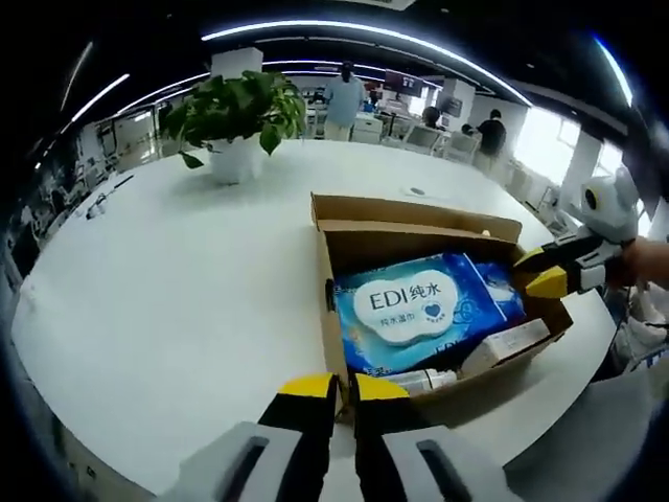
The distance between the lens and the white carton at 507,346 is one hundred sixty millimetres.
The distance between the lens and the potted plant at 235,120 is three hundred twenty-eight millimetres.
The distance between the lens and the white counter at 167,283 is two hundred thirty-nine millimetres.
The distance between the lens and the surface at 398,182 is five hundred eighty-three millimetres.
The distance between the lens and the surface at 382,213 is three hundred sixty-one millimetres.
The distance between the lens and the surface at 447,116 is two thousand six hundred twenty-seven millimetres.
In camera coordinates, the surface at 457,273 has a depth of two hundred twenty-five millimetres.
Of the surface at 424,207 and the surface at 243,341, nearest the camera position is the surface at 243,341.
